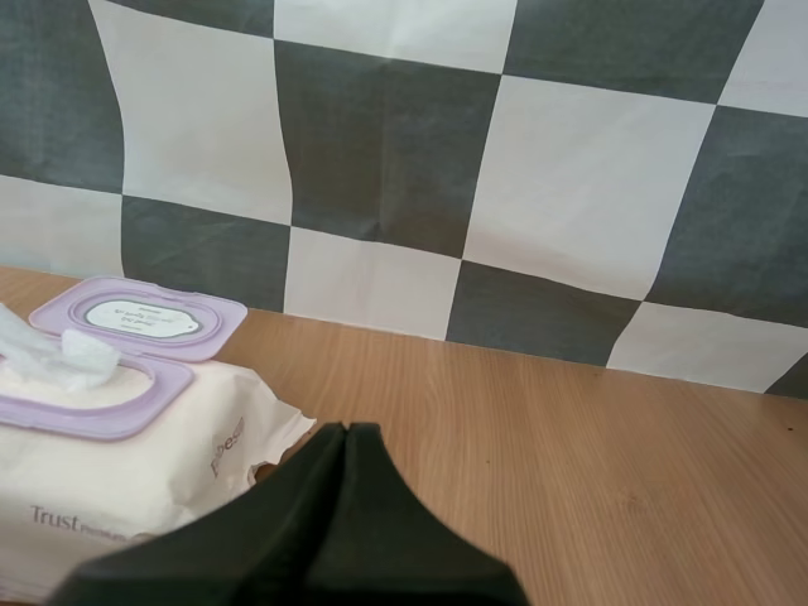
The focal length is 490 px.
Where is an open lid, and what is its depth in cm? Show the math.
Location: (140, 317)
Edges: (52, 300), (229, 336)
Size in the image = sqrt((229 - 52)^2 + (336 - 300)^2) = 181 px
Real size ≈ 11.1 cm
Distance = focal length * real size / size in the image = 490 * 11.1 / 181 = 30.0 cm
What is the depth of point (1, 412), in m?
0.21
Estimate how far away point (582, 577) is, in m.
0.27
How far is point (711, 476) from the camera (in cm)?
35.1
